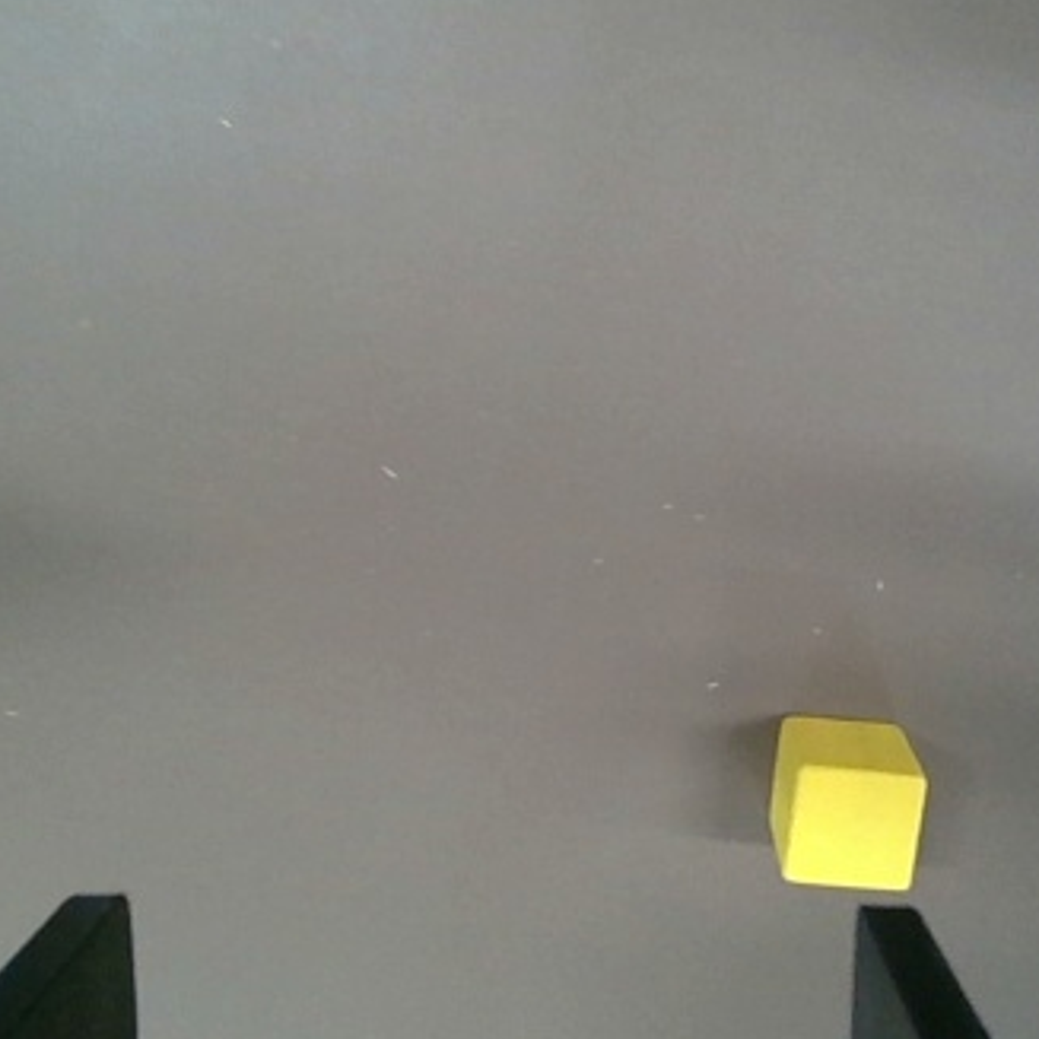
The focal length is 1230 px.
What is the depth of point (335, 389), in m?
0.482
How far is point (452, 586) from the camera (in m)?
0.499
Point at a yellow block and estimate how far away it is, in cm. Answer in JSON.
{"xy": [849, 776], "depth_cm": 46.0}
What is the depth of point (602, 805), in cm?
52.0
